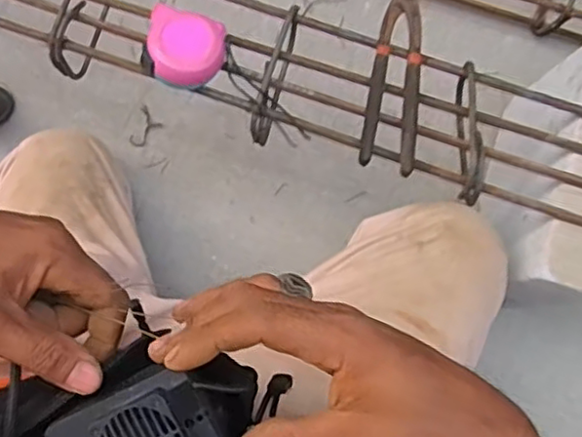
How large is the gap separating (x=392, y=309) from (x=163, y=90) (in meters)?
0.457

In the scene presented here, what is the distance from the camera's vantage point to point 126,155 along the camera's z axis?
2.741ft

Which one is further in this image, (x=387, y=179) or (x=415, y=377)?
(x=387, y=179)

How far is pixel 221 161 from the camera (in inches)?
33.84

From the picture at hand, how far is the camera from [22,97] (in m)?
0.834

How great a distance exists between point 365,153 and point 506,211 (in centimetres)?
25.1

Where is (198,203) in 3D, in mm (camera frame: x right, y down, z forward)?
(-126, -20, 847)

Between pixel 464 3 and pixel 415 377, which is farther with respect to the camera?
pixel 464 3

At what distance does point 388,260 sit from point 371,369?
0.347 metres

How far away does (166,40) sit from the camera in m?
0.619

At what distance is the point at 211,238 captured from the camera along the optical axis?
841 millimetres

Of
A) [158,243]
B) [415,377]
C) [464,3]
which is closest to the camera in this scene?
[415,377]

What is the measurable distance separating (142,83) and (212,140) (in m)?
0.124

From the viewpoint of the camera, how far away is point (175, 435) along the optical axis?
0.292 meters

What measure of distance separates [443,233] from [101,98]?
0.473 meters

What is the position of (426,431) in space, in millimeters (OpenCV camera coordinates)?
(57, 94, 299)

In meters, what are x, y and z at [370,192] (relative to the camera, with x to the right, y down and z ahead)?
(0.099, -0.034, 0.882)

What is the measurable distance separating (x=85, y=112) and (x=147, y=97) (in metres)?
0.088

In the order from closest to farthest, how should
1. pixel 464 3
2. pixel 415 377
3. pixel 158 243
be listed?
pixel 415 377
pixel 158 243
pixel 464 3

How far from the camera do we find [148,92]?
85.6 centimetres

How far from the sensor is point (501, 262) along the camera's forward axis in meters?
0.698

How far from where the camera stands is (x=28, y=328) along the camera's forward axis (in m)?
0.286
